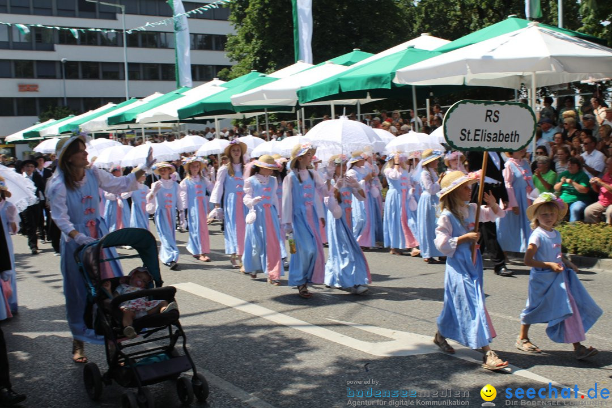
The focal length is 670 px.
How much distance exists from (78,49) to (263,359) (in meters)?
59.7

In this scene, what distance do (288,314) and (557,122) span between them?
31.8 feet

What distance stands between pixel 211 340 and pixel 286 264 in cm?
414

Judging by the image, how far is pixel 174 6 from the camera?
28.7 meters

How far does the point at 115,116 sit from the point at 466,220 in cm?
2233

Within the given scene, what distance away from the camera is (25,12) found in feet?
184

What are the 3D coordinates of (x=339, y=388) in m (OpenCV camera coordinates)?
(0.26, 1.44, 5.22)

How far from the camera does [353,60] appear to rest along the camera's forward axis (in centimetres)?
1841

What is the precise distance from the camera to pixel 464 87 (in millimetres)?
15719

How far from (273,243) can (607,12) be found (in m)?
7.54

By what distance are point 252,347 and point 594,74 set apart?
820 cm

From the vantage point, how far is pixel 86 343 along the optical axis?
22.8ft

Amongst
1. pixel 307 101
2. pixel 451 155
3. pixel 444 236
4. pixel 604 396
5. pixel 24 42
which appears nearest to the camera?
pixel 604 396

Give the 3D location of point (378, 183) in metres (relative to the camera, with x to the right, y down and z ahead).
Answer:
(1.45, -0.41, 13.24)

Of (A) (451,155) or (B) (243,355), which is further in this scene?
(A) (451,155)

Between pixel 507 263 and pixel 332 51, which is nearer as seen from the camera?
pixel 507 263

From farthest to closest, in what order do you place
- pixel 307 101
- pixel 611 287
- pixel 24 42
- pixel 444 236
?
pixel 24 42
pixel 307 101
pixel 611 287
pixel 444 236

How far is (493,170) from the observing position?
9.78 m

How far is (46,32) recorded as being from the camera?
59.2 metres

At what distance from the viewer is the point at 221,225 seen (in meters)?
17.2

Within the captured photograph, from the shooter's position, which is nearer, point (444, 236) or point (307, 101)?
point (444, 236)

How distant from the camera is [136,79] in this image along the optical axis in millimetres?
62938

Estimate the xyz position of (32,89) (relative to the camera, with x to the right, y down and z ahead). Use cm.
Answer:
(-2410, -1009, 5869)
